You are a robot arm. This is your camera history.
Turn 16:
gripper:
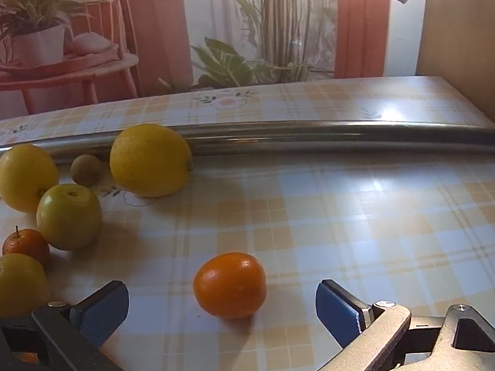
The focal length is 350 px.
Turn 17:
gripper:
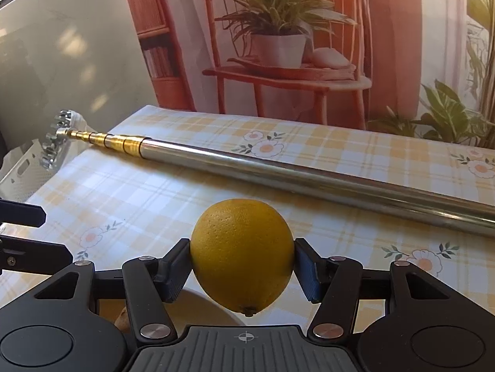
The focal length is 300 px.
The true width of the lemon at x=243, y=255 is 49 mm.
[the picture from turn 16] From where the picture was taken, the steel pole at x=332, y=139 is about 283 mm away.
